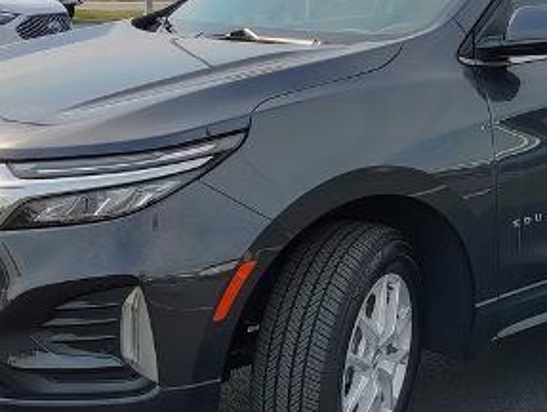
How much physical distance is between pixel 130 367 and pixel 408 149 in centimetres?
101

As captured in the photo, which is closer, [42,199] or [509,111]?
[42,199]

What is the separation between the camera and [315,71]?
10.8ft

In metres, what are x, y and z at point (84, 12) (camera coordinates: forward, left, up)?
(34.63, 5.41, 5.59)

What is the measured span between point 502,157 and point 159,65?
42.7 inches

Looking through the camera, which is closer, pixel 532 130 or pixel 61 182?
pixel 61 182

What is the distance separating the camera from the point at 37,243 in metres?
2.94

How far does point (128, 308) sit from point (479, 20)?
58.8 inches

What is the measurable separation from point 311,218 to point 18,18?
8.16m

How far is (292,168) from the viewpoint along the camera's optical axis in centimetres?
311

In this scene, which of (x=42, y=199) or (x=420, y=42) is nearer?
(x=42, y=199)

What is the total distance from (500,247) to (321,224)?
2.23 feet

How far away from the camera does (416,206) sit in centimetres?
349

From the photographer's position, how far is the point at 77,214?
2.94 metres

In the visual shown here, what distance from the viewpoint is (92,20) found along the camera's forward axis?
30299 mm

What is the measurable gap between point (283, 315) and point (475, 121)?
35.1 inches

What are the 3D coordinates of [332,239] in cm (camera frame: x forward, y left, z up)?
(331, -17, -9)

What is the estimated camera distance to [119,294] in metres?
2.96

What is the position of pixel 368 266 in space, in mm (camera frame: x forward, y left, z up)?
(3294, -269, -170)

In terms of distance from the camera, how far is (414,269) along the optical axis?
3.55 meters

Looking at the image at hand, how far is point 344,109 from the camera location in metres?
3.26
